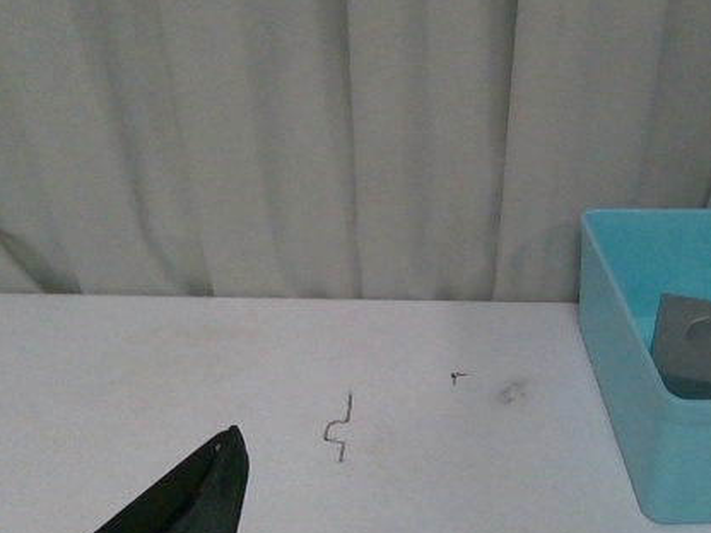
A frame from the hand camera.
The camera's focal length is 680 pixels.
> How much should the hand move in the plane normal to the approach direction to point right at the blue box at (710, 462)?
13.6 centimeters right, then 20.0 centimeters down
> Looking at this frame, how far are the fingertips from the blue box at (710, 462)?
31.6 centimeters
